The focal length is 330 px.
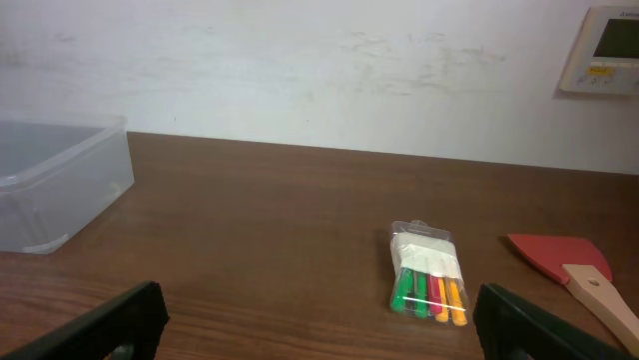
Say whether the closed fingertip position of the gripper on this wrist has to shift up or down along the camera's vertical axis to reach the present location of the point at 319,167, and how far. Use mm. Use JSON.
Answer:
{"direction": "up", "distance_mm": 54}

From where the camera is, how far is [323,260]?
0.356 meters

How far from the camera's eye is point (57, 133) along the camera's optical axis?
45.0cm

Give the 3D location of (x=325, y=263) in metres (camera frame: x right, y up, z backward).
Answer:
(0.010, -0.092, -0.353)

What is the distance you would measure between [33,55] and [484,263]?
2.789 ft

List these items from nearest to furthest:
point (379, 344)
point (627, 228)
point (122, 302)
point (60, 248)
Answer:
point (122, 302)
point (379, 344)
point (60, 248)
point (627, 228)

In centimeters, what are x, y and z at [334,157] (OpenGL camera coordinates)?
(3.4, 3.9, -60.0)

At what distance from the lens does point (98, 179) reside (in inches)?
15.59

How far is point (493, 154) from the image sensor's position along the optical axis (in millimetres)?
605

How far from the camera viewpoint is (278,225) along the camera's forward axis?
408 millimetres

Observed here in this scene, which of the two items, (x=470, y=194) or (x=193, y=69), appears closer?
(x=470, y=194)

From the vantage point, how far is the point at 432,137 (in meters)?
0.604

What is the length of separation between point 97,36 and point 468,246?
0.710 meters

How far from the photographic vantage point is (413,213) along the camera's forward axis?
0.449 m

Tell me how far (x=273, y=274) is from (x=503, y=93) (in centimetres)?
49.1

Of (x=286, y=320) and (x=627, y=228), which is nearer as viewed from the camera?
(x=286, y=320)

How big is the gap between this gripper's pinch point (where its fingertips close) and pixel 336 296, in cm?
23.2

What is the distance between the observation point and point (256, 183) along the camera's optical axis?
0.503m

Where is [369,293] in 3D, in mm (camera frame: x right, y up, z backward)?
(52, -112, -317)

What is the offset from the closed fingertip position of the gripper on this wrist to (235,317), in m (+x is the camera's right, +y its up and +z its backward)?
(-0.072, -0.088, -0.192)

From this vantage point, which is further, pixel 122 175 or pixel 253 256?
pixel 122 175

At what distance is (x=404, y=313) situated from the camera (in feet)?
0.970

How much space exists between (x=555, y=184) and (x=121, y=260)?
2.141 feet

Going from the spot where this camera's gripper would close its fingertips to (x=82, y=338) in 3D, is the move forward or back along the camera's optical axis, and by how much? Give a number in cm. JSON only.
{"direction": "back", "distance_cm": 3.1}

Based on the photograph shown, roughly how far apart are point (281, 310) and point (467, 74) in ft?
1.582

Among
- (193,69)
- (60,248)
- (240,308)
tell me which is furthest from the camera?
(193,69)

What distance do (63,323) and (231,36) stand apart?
1.559 feet
